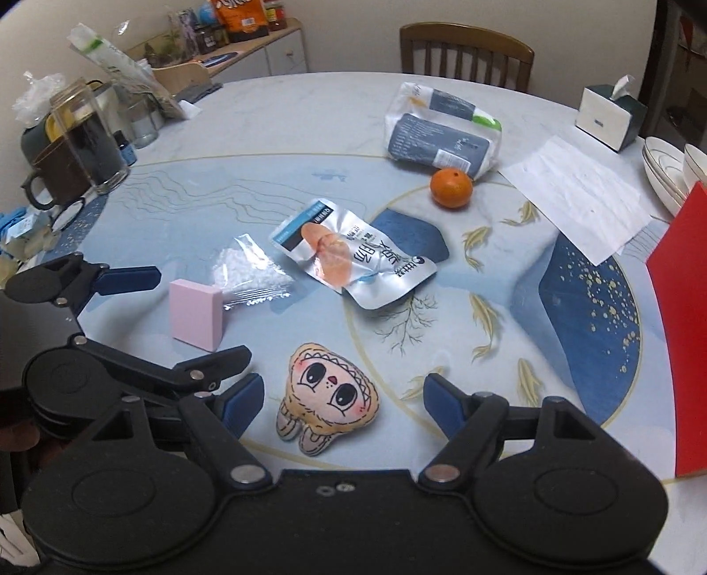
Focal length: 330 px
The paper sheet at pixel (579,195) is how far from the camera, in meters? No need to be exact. ~0.27 metres
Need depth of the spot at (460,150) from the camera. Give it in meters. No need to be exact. ~0.28 metres
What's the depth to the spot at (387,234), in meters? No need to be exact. ~0.26 metres
